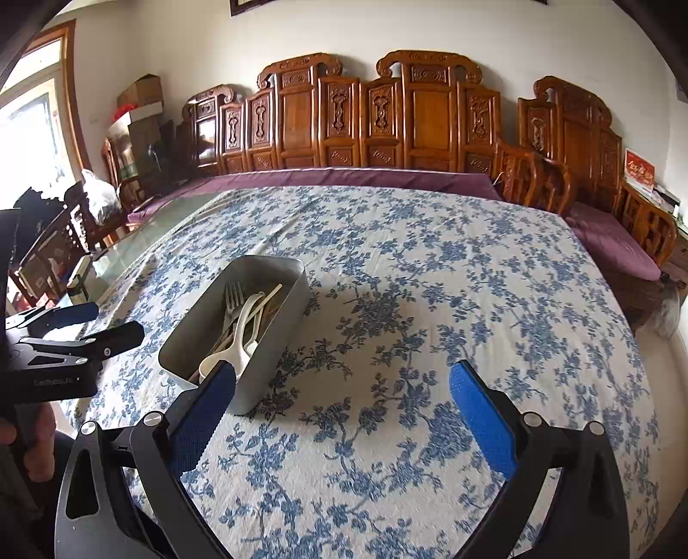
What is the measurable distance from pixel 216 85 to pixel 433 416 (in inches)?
79.21

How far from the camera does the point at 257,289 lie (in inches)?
15.41

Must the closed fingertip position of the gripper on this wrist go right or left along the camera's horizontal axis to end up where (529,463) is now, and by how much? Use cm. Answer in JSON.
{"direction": "right", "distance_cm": 5.0}

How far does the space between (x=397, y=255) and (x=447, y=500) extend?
362 mm

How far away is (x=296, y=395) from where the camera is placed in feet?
0.857

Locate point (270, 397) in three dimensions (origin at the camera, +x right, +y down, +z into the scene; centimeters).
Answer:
(-7.7, 11.5, 26.0)

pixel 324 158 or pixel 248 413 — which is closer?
pixel 248 413

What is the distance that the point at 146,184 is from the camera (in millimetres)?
1347

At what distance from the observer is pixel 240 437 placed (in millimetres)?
225

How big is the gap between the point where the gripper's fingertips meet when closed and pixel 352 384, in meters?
0.152

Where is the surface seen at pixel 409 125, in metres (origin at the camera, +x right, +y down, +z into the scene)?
(0.322, -0.795, 1.073)

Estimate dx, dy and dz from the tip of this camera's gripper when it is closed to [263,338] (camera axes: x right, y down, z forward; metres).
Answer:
(-0.080, 0.011, 0.126)

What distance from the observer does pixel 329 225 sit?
532 mm

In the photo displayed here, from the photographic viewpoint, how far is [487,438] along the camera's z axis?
7.3 centimetres

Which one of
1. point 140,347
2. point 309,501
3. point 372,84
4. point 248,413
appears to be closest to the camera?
point 309,501

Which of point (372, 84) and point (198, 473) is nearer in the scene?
point (198, 473)

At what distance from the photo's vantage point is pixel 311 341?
0.314 metres

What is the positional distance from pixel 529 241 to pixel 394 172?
0.801 meters

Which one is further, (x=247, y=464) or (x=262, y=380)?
(x=262, y=380)

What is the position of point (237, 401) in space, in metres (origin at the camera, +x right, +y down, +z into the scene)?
(-0.102, 0.108, 0.226)

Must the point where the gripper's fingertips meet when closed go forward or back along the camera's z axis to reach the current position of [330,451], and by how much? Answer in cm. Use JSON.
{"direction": "forward", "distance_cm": 8.4}

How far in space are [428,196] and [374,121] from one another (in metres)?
0.779

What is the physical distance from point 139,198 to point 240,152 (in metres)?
0.781

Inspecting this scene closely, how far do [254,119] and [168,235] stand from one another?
1.098 meters

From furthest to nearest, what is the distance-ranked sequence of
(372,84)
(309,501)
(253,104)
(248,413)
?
(253,104) > (372,84) > (248,413) > (309,501)

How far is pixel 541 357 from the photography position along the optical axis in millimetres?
254

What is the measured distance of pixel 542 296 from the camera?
0.328 m
